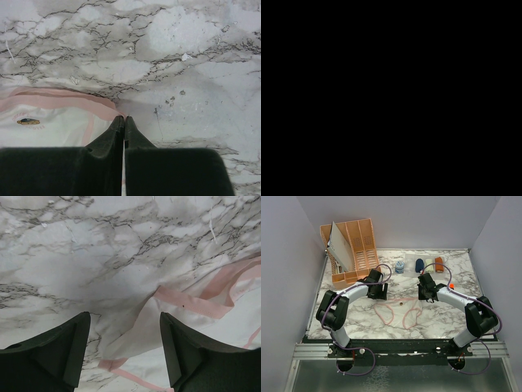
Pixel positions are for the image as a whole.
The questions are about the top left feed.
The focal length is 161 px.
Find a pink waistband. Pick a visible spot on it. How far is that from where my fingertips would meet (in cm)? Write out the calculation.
Where the fingertips would meet: at (125, 120), depth: about 14.9 cm
Pink waistband: at (61, 102), depth: about 18.5 cm
Forward = object depth - fingertip depth = 18.5 - 14.9 = 3.6 cm
Right of the fingertips: about -7.6 cm
Down from the fingertips: about -1.6 cm
Total distance = sqrt(forward^2 + right^2 + down^2) = sqrt(3.6^2 + (-7.6)^2 + (-1.6)^2) = 8.6 cm
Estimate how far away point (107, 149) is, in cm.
7.2
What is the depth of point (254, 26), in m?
0.148
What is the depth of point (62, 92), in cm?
18.6
